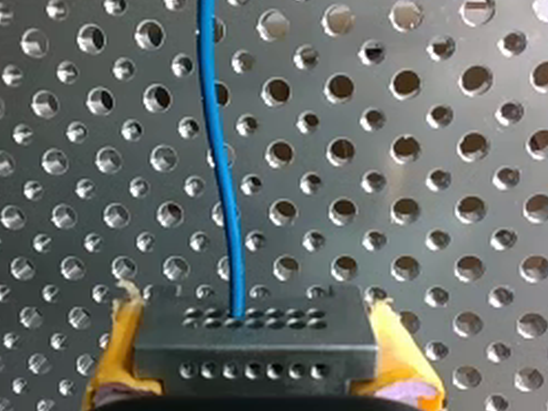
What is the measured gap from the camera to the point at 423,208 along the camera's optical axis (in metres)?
0.22

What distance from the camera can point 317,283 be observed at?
0.23 m

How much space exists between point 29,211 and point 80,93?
1.90 inches

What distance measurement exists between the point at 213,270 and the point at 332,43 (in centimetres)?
8.7

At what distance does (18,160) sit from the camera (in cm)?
23.4

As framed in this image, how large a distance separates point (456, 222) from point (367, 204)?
0.094 ft

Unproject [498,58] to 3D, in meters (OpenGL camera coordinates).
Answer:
(0.066, 0.043, -0.203)

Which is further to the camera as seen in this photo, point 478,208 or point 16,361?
point 16,361

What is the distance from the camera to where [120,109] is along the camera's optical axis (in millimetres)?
223

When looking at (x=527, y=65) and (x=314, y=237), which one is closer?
(x=527, y=65)

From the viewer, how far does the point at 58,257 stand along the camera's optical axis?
0.793ft

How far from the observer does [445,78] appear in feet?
0.68

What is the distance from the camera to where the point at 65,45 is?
0.722ft

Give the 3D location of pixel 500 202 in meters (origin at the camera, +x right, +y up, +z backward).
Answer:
(0.071, 0.001, -0.214)

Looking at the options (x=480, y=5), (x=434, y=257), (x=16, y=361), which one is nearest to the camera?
(x=480, y=5)

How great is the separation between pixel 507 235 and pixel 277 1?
4.12 inches

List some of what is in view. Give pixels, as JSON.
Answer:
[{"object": "dark connector block", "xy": [255, 343]}, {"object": "blue cable", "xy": [217, 142]}]

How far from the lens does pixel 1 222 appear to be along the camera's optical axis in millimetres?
241
